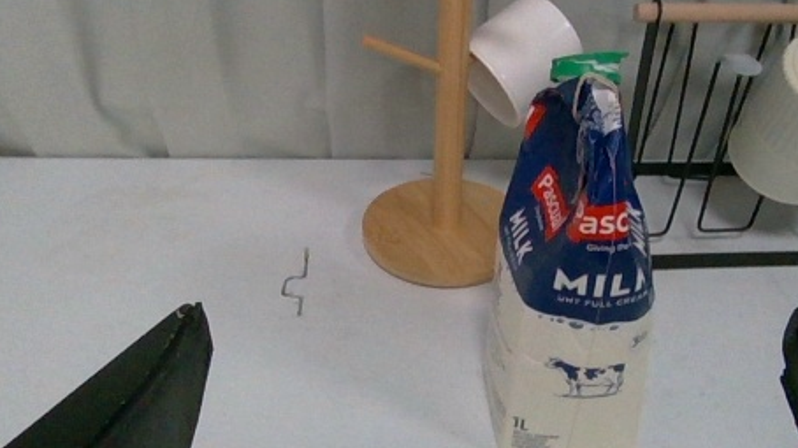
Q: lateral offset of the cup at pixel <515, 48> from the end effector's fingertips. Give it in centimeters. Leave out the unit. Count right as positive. 5.5
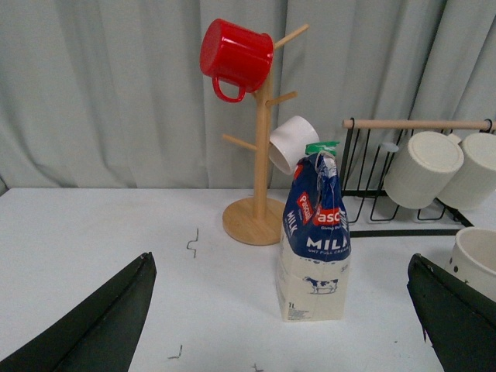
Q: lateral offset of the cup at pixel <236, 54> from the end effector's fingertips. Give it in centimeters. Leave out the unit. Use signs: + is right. -2.2
